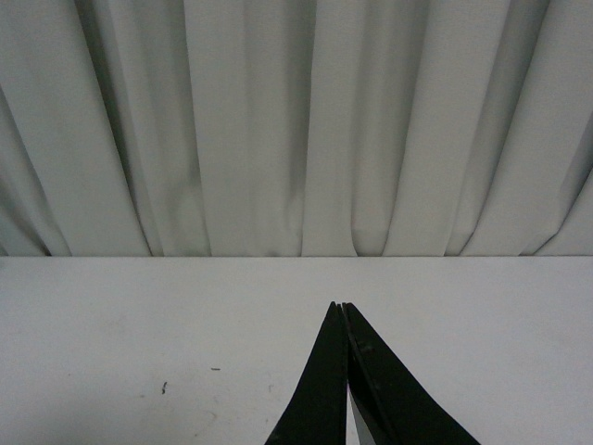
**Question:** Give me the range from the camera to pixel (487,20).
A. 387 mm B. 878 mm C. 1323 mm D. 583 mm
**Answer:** A

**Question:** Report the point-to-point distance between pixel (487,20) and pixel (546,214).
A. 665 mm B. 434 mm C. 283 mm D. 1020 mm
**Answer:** C

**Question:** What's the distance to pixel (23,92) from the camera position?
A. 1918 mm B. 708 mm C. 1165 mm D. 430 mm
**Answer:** D

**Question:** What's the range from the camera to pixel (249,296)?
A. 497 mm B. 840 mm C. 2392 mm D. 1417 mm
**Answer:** A

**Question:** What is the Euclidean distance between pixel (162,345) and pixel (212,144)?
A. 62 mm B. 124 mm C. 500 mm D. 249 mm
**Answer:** D

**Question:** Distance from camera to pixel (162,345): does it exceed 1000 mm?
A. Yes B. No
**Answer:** B

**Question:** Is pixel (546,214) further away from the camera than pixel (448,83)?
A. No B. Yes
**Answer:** B

